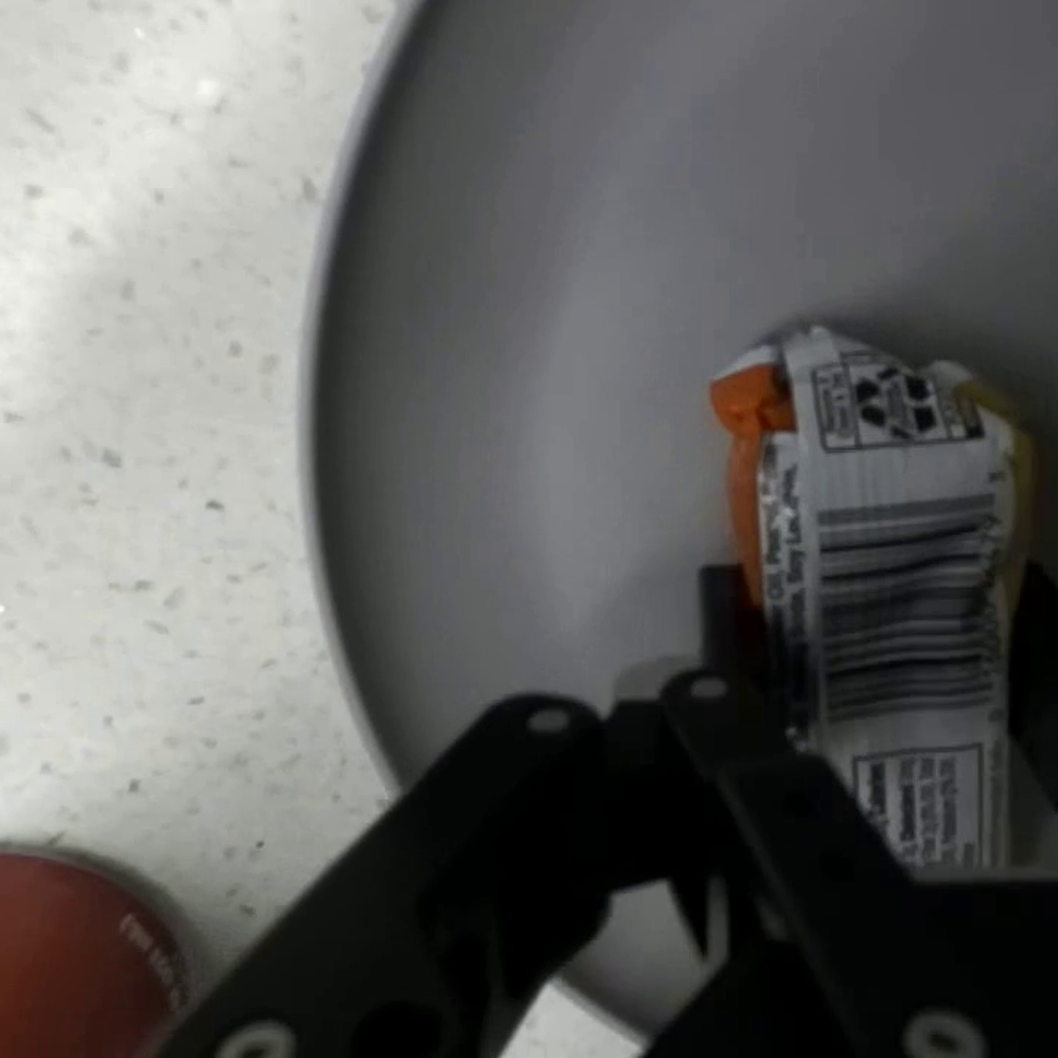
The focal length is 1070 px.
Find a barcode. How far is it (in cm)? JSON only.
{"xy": [911, 553], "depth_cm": 14.6}
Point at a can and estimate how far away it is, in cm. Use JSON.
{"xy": [11, 960], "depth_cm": 16.7}
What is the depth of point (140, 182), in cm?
15.7
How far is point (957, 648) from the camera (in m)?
0.151
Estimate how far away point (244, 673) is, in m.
0.184
